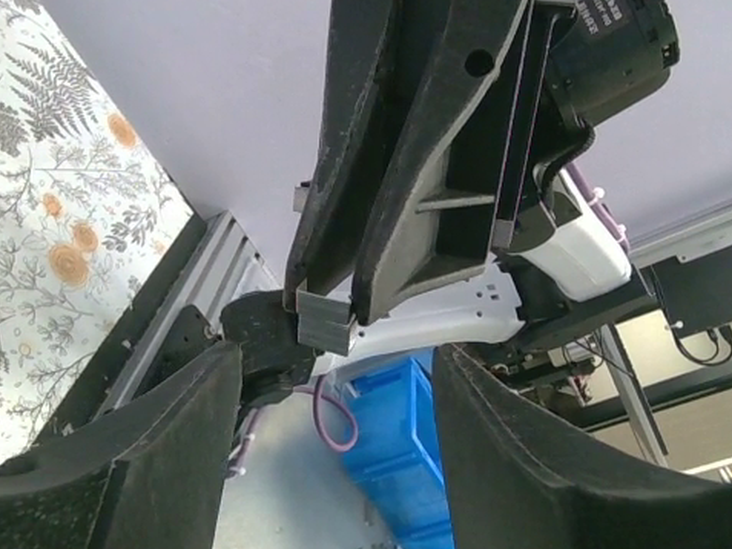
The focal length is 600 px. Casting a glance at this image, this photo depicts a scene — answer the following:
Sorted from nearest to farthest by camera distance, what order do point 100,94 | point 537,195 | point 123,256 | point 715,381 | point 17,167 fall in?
point 537,195
point 17,167
point 123,256
point 100,94
point 715,381

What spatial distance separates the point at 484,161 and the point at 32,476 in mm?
157

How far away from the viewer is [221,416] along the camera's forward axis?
0.12 metres

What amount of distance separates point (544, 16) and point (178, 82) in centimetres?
60.6

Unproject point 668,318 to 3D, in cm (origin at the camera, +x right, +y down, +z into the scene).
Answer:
(46.2, 6.7, 92.2)

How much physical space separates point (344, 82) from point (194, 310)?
1.601 feet

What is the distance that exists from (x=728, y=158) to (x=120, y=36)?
75.5 cm

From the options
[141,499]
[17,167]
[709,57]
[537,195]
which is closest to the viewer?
[141,499]

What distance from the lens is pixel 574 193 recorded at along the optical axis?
0.38 metres

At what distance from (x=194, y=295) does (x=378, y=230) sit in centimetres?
53.9

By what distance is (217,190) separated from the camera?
784 millimetres

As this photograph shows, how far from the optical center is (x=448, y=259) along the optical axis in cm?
19.3

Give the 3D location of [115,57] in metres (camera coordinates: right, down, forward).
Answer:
(-0.293, -0.255, 0.687)

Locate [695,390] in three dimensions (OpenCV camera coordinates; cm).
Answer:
(251.4, 88.5, 459.1)

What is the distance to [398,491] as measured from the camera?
0.81m

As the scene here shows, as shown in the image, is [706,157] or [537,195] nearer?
[537,195]

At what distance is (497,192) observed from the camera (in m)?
0.19

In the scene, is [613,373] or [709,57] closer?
[709,57]

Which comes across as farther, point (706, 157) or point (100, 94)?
point (706, 157)

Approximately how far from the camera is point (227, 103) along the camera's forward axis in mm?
724

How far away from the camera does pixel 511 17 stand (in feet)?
0.55

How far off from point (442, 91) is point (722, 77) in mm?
686

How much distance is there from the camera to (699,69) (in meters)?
0.69
